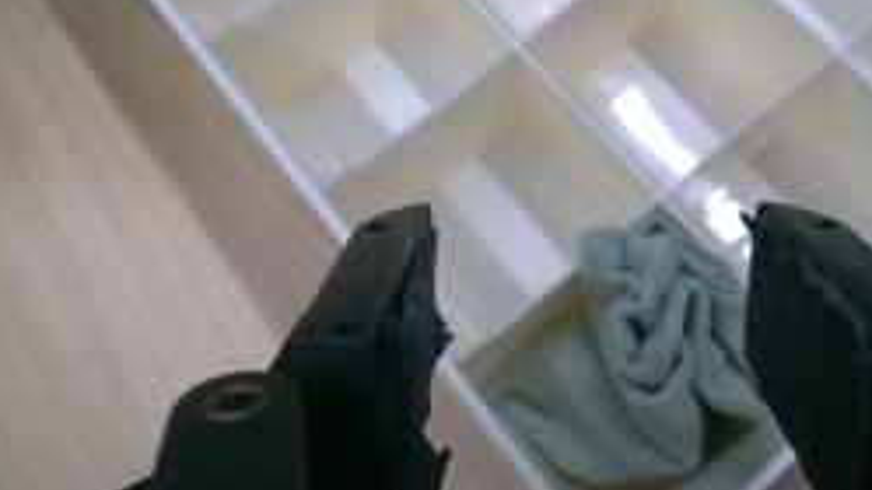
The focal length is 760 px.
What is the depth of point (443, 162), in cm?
23.1
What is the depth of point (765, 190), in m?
0.238
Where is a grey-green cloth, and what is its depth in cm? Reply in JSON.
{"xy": [646, 341], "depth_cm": 17.0}
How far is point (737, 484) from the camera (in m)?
0.146
